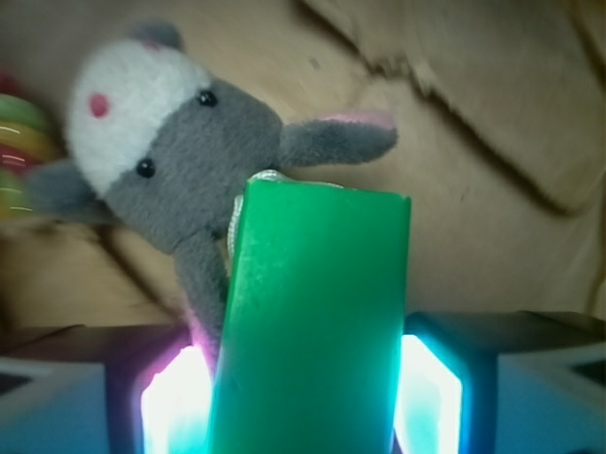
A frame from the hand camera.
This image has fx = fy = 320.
[request] How far apart, point to point, are the surface at (151, 14) and the surface at (142, 320)? (Unit: cm)
[reply] about 10.1 cm
[request] So is the surface at (360, 168) further from the camera than 20 cm, would you say? Answer yes or no.
[reply] no
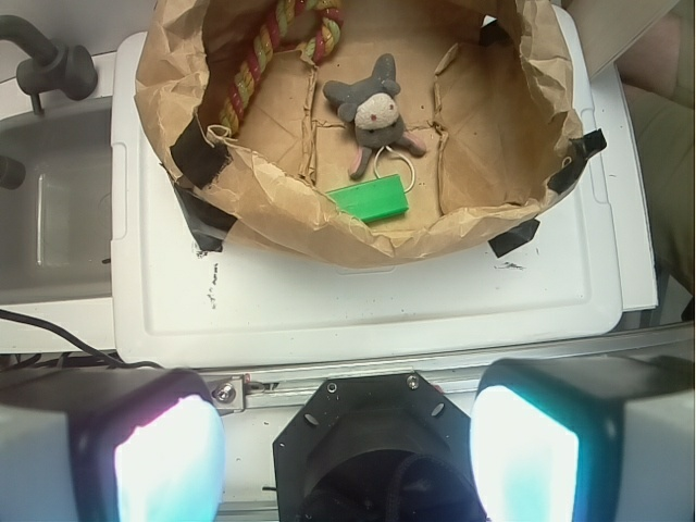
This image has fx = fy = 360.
[request] How far apart, point to point, are the surface at (152, 195) and the surface at (574, 302)? (Unit: cm)
[reply] about 35.3 cm
[request] So is the surface at (406, 375) further from the camera than 60 cm, would you say? Answer yes or no.
[reply] no
